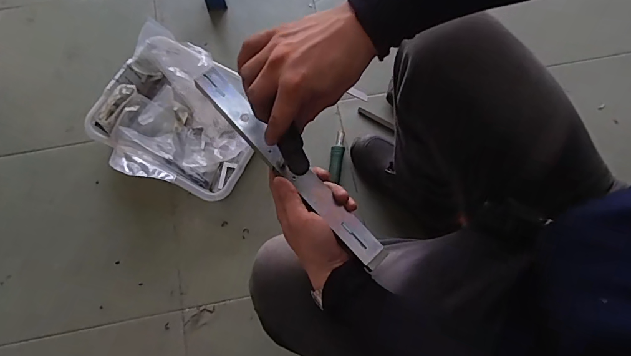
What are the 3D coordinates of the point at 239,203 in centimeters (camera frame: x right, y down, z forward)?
(-16.6, 5.5, 84.5)

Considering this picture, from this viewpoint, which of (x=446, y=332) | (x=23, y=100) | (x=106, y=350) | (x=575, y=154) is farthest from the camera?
(x=23, y=100)

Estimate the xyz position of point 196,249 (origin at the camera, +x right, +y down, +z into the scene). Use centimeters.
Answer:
(-25.4, 15.2, 82.6)

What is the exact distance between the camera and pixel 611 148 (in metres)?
0.926

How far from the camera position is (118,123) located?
798 mm

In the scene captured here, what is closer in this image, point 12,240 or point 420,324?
point 420,324

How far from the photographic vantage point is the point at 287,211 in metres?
0.437

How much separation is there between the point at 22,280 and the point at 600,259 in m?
0.980

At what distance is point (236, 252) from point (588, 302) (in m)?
0.665

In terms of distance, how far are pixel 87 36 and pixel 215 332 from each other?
2.603ft

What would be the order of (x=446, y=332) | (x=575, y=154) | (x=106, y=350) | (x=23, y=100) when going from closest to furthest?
(x=446, y=332), (x=575, y=154), (x=106, y=350), (x=23, y=100)

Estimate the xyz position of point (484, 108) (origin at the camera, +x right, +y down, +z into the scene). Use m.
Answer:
(0.196, -0.080, 0.450)

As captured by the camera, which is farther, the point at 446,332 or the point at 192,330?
the point at 192,330

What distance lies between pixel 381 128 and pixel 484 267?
50.2 cm

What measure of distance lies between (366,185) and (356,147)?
0.294 ft

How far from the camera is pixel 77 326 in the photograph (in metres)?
0.781

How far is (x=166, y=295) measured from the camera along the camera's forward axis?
2.632ft

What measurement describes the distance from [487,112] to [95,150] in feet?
2.714

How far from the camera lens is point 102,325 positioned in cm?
78.2

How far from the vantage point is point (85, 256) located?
0.822m

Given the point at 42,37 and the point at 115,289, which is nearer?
the point at 115,289

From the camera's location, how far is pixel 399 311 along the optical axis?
1.438ft

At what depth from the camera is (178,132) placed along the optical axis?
867mm
